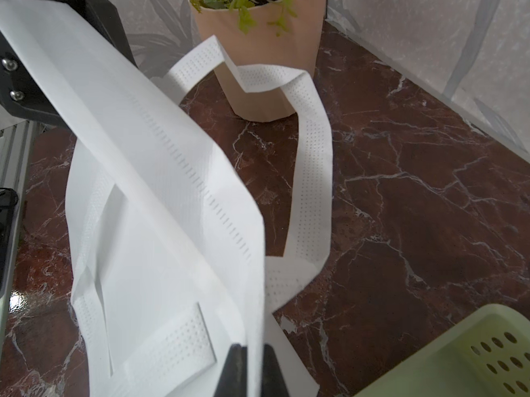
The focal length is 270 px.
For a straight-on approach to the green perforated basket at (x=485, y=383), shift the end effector 0.208 metres right and 0.155 metres down.
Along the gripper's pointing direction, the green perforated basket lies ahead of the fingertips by 0.087 metres.
